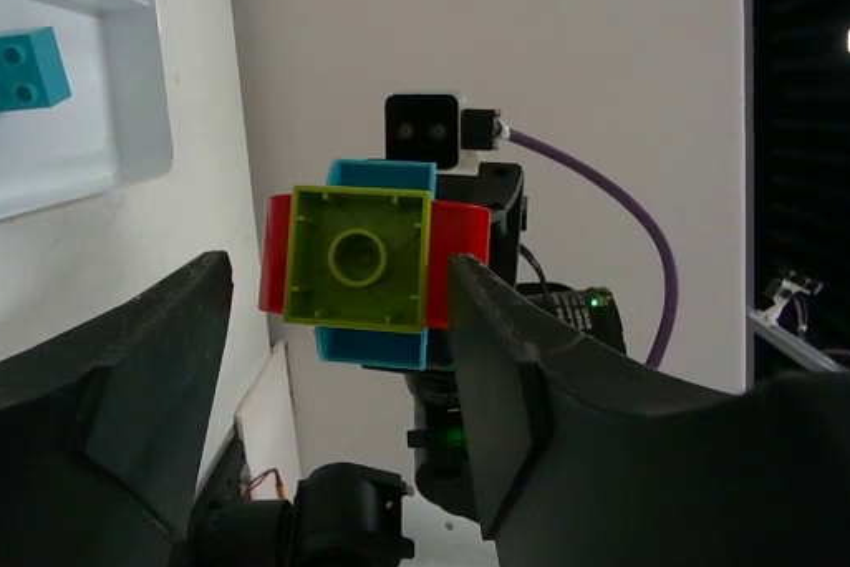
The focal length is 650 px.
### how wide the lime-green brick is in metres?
0.033 m

